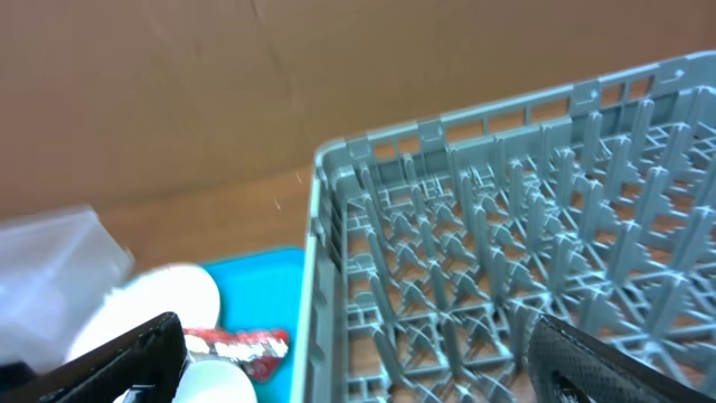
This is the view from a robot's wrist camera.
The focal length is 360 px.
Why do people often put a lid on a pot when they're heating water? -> The lid traps heat and steam, so the water boils sooner.
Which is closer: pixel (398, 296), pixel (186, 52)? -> pixel (398, 296)
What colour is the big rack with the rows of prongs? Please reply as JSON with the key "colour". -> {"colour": "grey"}
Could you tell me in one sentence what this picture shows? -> A gripper's two dark fingers reach over a brown surface with a plastic rack full of upright prongs, and to its left are some white items, a clear plastic container, a shiny red and silver item and a flat blue item.
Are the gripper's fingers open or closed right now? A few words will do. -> Open, with fingers apart
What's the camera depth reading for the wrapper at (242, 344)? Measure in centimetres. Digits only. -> 35.9
